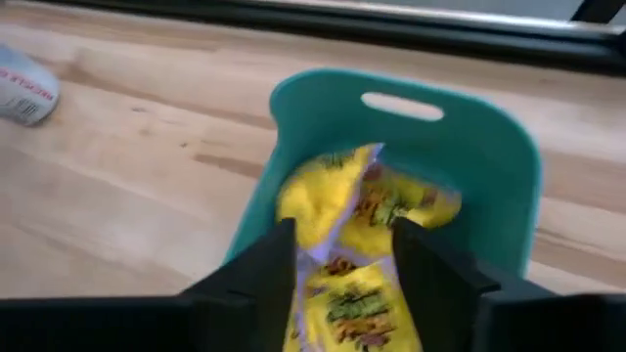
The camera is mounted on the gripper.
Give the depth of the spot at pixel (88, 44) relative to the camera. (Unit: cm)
36.2 cm

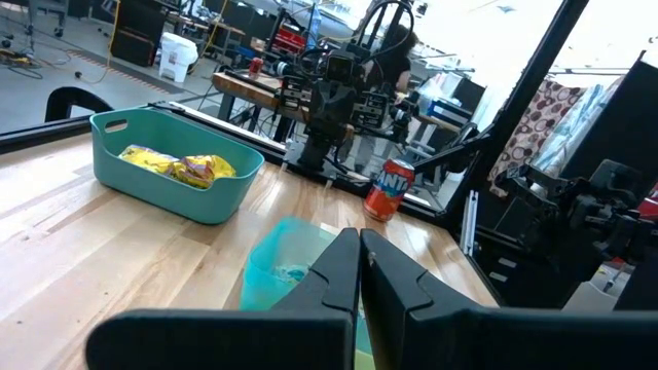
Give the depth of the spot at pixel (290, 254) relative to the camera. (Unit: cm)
41.3 cm

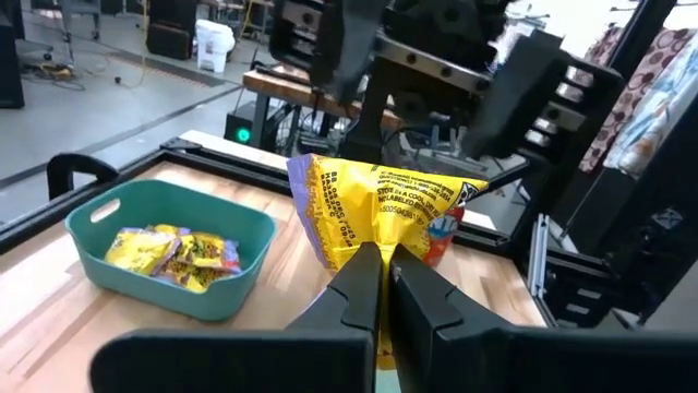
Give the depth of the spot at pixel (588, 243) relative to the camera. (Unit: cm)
250.0 cm

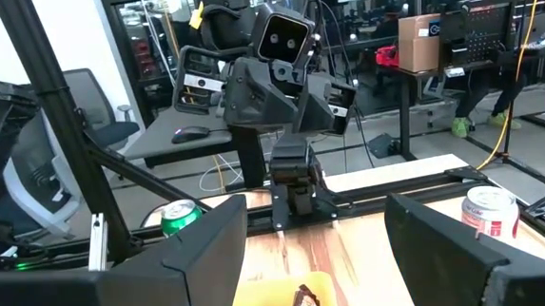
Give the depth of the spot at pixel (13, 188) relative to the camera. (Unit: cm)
139.5 cm

